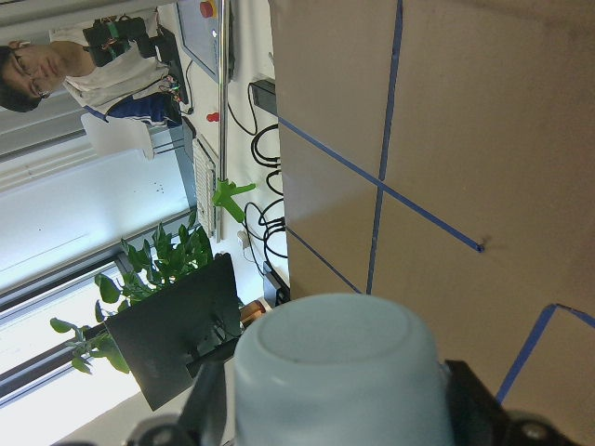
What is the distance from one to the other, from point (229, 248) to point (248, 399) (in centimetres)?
140.9

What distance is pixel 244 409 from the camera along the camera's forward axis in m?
0.125

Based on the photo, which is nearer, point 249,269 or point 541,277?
point 541,277

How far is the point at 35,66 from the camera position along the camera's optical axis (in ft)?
4.180

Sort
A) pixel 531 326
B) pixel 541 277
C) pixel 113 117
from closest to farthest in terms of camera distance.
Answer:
pixel 541 277
pixel 531 326
pixel 113 117

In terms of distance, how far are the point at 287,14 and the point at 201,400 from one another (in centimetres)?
55.9

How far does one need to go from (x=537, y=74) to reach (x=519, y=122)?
4.3 cm

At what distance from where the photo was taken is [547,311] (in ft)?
1.430

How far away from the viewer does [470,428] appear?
124mm

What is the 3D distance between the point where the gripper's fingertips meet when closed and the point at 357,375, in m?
0.048

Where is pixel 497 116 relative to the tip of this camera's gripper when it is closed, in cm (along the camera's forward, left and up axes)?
(23.0, -16.7, 15.4)

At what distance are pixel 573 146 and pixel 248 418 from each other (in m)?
0.345

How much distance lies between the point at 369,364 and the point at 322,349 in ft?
0.051

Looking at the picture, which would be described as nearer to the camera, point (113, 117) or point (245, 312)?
point (245, 312)

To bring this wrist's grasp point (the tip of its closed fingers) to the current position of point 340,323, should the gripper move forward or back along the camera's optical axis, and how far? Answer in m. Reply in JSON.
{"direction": "back", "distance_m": 0.021}

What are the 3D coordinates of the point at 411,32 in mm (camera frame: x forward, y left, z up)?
(428, -111, 189)

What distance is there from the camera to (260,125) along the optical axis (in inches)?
36.51

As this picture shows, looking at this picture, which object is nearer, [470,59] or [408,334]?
[408,334]

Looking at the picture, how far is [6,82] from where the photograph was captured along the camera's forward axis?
122.7 centimetres

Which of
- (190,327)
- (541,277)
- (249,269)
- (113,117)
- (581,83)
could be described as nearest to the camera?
(581,83)

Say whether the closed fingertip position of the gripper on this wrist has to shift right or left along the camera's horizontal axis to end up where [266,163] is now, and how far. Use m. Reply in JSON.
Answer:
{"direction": "left", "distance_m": 0.079}

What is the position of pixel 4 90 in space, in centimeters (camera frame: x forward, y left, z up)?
(122.9, 84.5, 38.0)

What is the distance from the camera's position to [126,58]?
1.394 meters

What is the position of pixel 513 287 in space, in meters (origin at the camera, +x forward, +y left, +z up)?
(0.459, -0.228, -0.069)

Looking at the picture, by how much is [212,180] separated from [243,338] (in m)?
1.173

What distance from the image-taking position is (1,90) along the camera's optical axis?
122.6 cm

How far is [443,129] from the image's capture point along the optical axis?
17.54 inches
